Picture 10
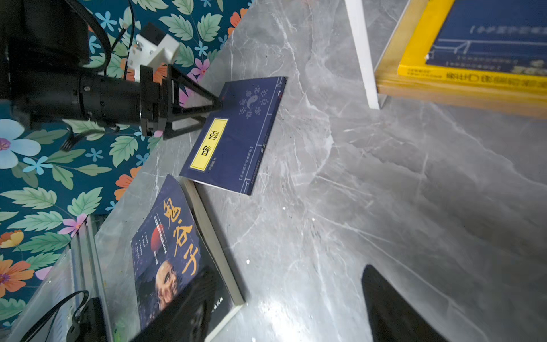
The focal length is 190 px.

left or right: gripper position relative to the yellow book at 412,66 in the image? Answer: Left
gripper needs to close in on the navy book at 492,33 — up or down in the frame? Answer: Up
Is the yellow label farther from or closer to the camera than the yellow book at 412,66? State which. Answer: Farther
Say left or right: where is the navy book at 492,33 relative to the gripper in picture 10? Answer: Right
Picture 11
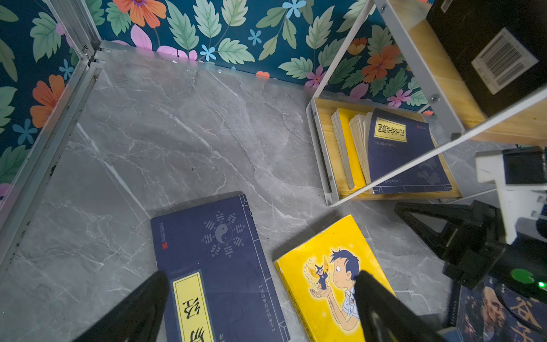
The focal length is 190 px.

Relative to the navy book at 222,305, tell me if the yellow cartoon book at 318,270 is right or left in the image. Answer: Right
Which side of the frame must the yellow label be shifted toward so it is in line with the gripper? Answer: Right
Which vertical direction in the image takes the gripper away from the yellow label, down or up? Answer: Up
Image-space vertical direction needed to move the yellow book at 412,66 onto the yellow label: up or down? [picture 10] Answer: Down
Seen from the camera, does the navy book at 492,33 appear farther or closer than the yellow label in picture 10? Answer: Closer
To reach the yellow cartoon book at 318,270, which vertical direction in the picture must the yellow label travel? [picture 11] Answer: Up
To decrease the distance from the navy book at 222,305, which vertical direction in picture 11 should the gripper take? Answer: Down
